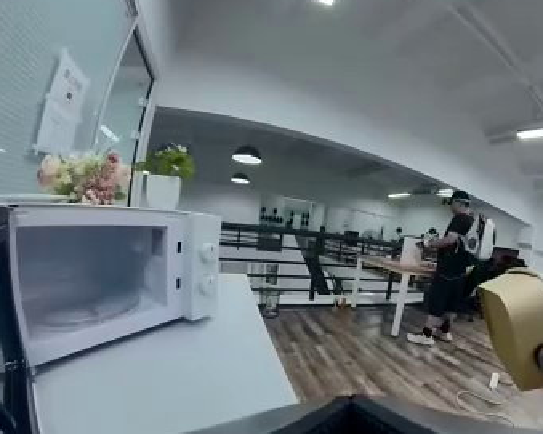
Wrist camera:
Going by depth from the camera, is the surface at (151, 282) the nearer one relative to the surface at (252, 69)?
(A) No (B) Yes
B
Which one is farther, camera-wise: the surface at (311, 263) or the surface at (168, 184)?
(A) the surface at (311, 263) (B) the surface at (168, 184)
A
When you look at this picture and think about how far things are from the camera, which would you say is nearer, the surface at (322, 140) or the surface at (486, 295)?
(A) the surface at (322, 140) (B) the surface at (486, 295)
B
What's the depth to the surface at (482, 114)?
(A) 148 centimeters (B) 306 centimeters
B
